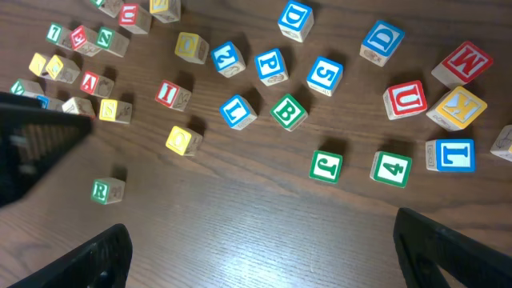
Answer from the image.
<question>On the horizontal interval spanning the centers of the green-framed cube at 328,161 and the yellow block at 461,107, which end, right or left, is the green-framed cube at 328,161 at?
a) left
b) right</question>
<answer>a</answer>
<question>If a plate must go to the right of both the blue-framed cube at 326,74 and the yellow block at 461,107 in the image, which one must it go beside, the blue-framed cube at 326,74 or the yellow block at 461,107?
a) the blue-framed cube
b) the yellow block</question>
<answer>b</answer>
